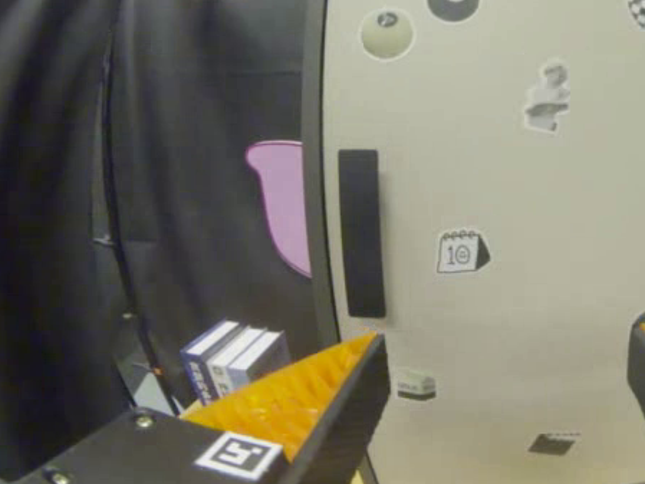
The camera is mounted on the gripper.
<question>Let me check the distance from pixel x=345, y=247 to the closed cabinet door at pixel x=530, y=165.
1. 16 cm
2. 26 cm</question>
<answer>1. 16 cm</answer>
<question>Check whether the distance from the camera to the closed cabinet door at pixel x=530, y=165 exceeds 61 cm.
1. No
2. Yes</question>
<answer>1. No</answer>
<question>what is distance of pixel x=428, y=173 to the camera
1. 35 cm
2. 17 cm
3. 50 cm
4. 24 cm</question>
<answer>1. 35 cm</answer>
